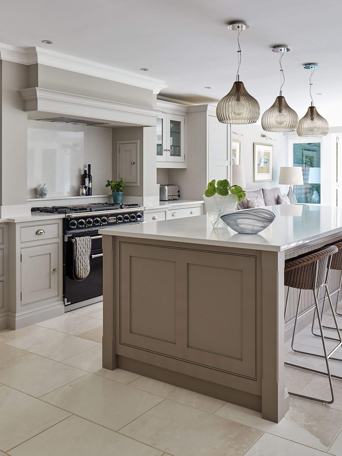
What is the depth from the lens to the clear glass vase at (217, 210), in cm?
297.5
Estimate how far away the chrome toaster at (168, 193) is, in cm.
665.2
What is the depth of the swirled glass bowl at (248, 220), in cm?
271.1
